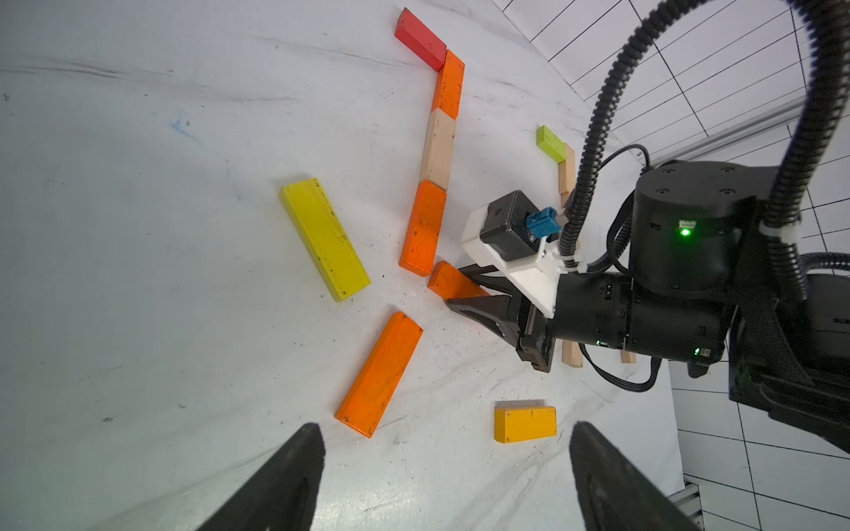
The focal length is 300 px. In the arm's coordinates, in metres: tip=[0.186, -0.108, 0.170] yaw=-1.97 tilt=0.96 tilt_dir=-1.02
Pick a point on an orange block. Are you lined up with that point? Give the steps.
Orange block: pixel (367, 399)
Where the gripper would land if it went straight down: (299, 390)
Error right in the image ≈ 0.045 m
Error up in the image ≈ -0.008 m
Image right, in the arm's axes = (cos(yaw), sin(yaw)) = (cos(-1.97), sin(-1.97)) = (-0.389, -0.921)
Image up, in the arm's axes = (-sin(yaw), cos(yaw)) = (0.921, -0.389)
Move = error right · image right + error up · image up = 0.045 · (-0.389, -0.921) + (-0.008) · (0.921, -0.389) = (-0.025, -0.038) m
Target = tip + move = (0.186, -0.108) + (-0.025, -0.038) = (0.161, -0.146) m
Distance to move = √((-0.025)² + (-0.038)²) = 0.045 m
Lined up (within 0.02 m)? 0.045 ≥ 0.02, so no
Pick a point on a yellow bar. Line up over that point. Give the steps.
Yellow bar: pixel (311, 213)
Where the gripper would land if it went straight down: (299, 390)
Error right in the image ≈ -0.009 m (measured in the arm's xy plane; from this camera angle, the point appears right of the landing spot)
Error up in the image ≈ 0.117 m
Image right, in the arm's axes = (cos(yaw), sin(yaw)) = (cos(-1.97), sin(-1.97)) = (-0.389, -0.921)
Image up, in the arm's axes = (-sin(yaw), cos(yaw)) = (0.921, -0.389)
Move = error right · image right + error up · image up = -0.009 · (-0.389, -0.921) + 0.117 · (0.921, -0.389) = (0.111, -0.037) m
Target = tip + move = (0.186, -0.108) + (0.111, -0.037) = (0.297, -0.145) m
Distance to move = √(0.111² + (-0.037)²) = 0.117 m
Lined up already (within 0.02 m)? 0.117 ≥ 0.02, so no
